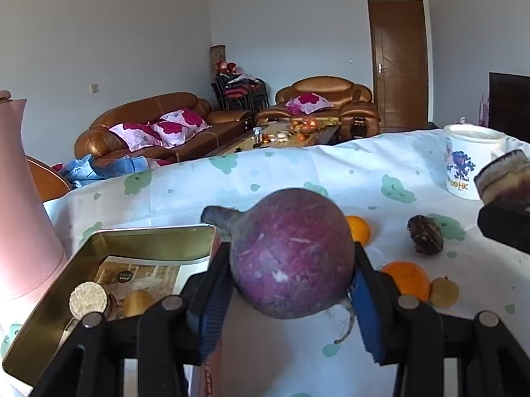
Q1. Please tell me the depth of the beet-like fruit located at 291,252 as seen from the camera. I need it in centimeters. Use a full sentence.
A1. Relative to the camera, the beet-like fruit located at 291,252 sits at a depth of 8.2 centimetres.

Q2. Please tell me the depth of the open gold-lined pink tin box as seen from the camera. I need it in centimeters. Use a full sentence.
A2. Relative to the camera, the open gold-lined pink tin box sits at a depth of 26.0 centimetres.

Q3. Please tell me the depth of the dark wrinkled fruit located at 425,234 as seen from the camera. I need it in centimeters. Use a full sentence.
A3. Relative to the camera, the dark wrinkled fruit located at 425,234 sits at a depth of 24.6 centimetres.

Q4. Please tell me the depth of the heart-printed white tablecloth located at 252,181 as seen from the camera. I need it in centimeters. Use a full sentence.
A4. Relative to the camera, the heart-printed white tablecloth sits at a depth of 39.1 centimetres.

